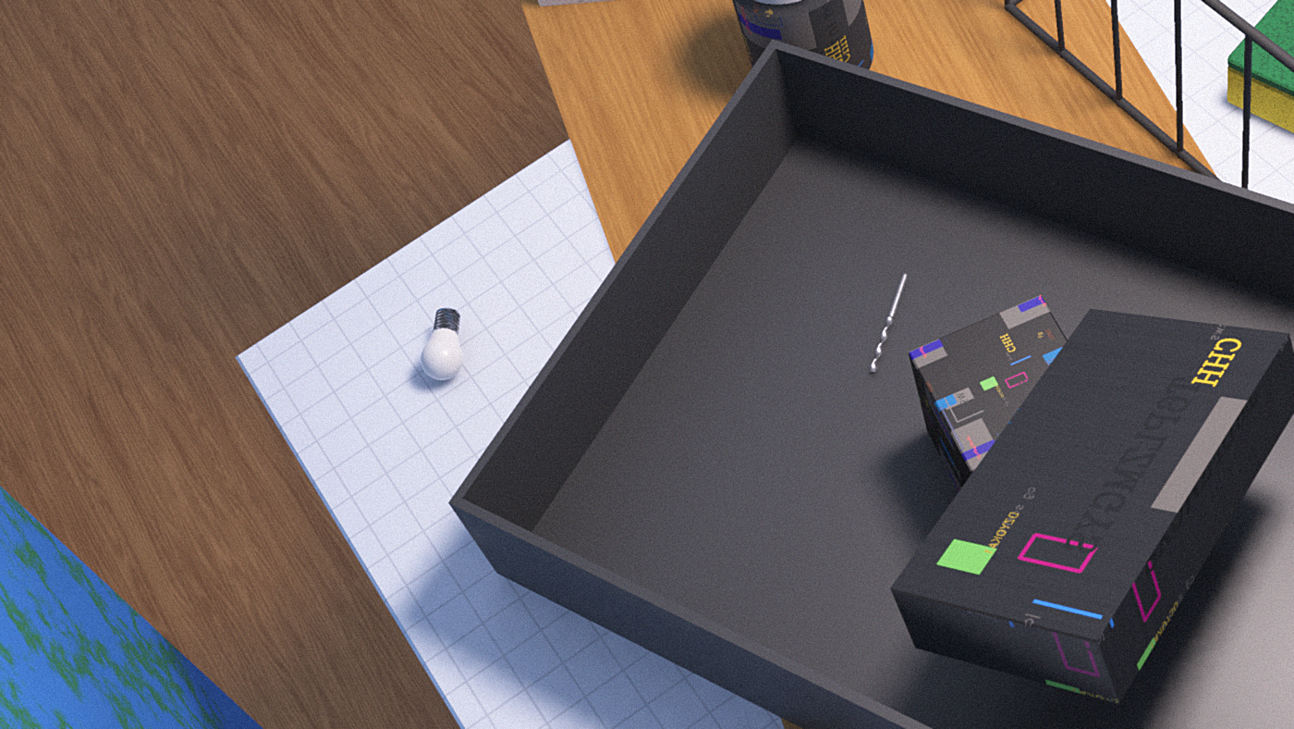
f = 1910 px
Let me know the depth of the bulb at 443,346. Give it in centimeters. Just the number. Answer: 100.9
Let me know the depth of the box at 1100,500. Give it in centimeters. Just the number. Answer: 76.7
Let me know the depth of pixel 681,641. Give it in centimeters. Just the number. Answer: 86.1
